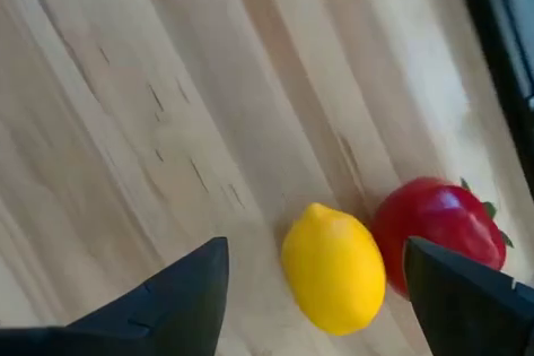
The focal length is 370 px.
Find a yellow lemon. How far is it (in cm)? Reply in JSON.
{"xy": [332, 262], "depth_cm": 18.1}
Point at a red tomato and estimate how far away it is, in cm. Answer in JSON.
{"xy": [430, 210], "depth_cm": 19.3}
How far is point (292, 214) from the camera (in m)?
0.218
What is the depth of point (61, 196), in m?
0.179
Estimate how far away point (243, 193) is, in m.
0.208
